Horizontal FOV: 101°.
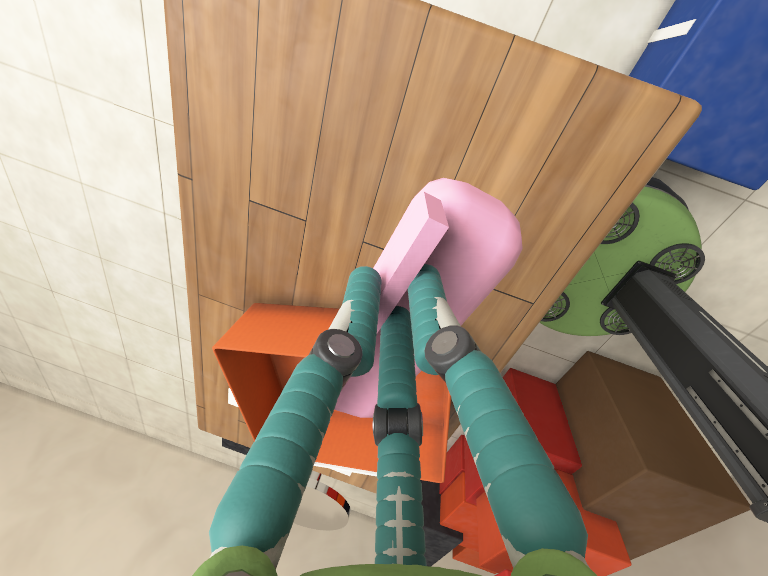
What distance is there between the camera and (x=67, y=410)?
275.2 centimetres

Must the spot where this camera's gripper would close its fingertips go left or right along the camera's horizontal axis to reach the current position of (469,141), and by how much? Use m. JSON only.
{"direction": "right", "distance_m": 0.097}

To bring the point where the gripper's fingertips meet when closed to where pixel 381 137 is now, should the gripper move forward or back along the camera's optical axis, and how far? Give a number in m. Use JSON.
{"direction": "forward", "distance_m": 0.262}

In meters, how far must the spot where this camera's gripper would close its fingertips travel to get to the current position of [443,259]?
0.035

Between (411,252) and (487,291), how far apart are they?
2.54 inches

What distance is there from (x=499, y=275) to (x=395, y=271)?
61 millimetres

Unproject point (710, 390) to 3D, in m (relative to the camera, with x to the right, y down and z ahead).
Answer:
(0.674, 0.212, 0.656)

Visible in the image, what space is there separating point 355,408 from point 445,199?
153 mm

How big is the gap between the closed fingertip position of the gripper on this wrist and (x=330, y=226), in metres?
0.364

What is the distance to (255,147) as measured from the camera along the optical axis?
429 millimetres

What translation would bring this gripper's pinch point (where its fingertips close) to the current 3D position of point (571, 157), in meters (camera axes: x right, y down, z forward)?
(0.211, -0.158, 0.235)

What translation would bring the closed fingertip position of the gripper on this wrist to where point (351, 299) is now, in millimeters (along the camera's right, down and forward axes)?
(-16, -4, -17)

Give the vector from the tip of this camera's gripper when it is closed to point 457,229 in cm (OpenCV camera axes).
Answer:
(2.8, -3.4, 1.0)

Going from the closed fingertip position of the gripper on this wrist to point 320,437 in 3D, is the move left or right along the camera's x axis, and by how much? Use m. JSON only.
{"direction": "left", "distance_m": 0.019}

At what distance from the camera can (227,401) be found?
2.528ft

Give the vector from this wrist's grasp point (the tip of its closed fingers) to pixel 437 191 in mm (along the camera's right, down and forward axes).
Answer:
(20, -52, 17)

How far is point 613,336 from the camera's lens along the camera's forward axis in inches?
54.69

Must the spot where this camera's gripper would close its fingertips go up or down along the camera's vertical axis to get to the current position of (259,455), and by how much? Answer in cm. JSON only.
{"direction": "down", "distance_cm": 2.5}

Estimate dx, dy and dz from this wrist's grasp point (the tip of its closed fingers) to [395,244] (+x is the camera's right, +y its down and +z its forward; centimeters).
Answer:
(0.0, -2.7, 0.8)

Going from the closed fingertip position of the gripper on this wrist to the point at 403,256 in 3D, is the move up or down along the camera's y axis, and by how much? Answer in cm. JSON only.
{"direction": "up", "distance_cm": 2.0}
